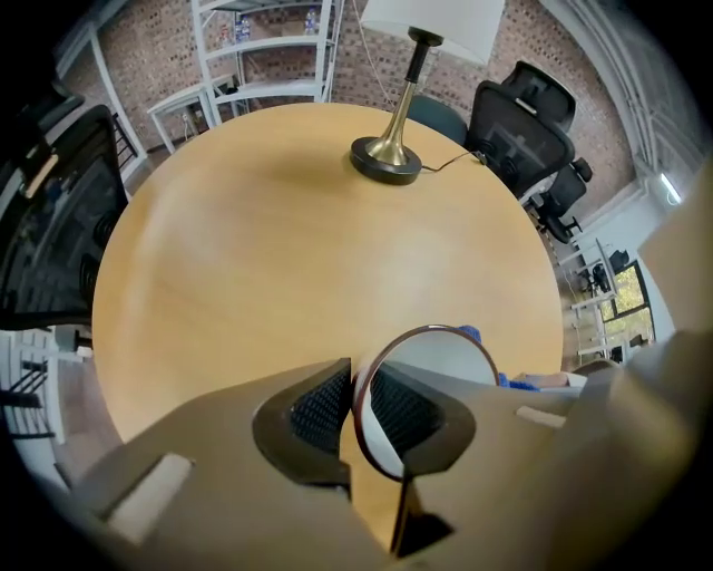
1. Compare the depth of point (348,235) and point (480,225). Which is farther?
point (480,225)
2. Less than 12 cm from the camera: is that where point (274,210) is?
no
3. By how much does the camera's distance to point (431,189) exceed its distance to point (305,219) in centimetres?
7.2 cm
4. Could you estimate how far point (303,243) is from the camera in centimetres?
18.5 cm
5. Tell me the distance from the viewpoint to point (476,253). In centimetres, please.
22.9 cm
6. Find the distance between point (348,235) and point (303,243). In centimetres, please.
5.4 cm
